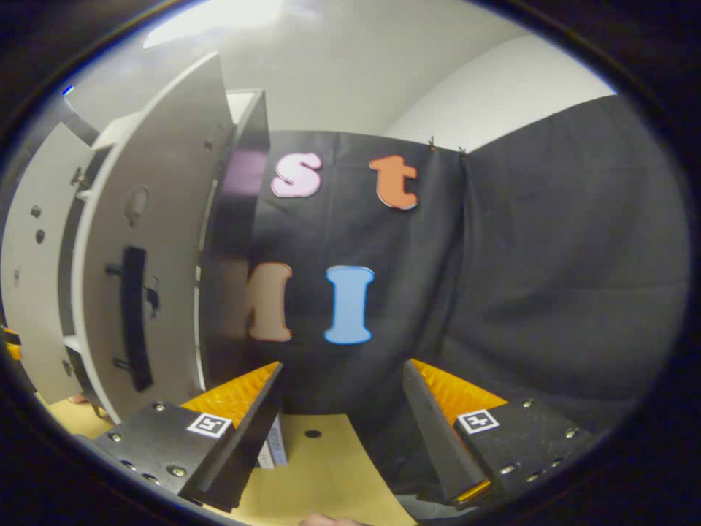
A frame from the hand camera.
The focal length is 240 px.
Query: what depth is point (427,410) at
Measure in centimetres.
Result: 8.8
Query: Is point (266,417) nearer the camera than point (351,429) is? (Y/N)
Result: Y
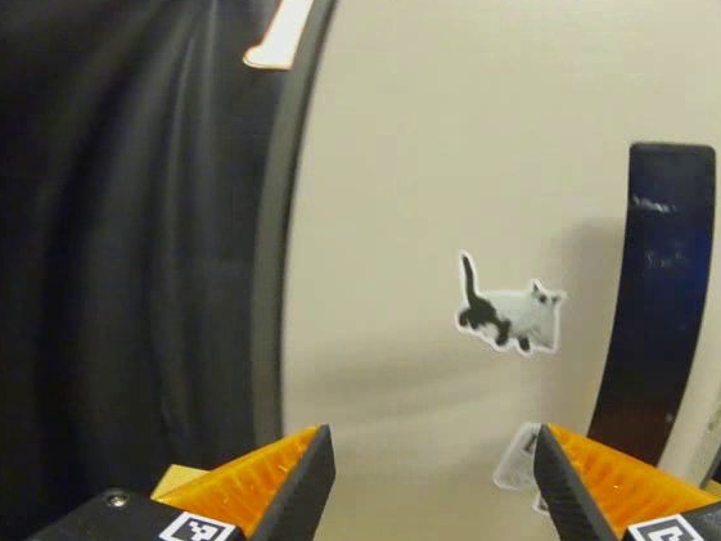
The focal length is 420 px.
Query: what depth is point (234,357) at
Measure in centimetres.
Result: 83.3
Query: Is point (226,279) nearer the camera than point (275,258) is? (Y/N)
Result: N
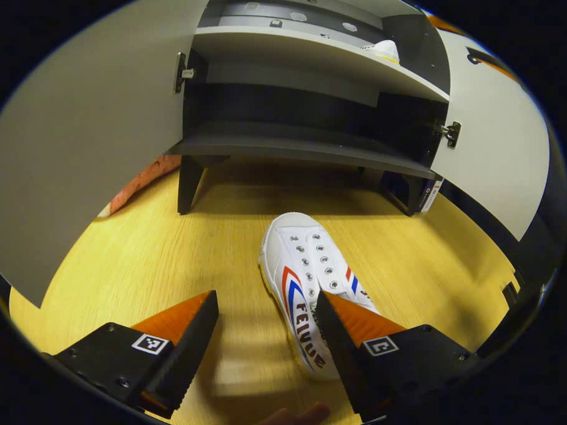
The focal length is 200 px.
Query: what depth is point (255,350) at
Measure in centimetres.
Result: 13.2
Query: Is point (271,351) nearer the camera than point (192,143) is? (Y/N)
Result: Y
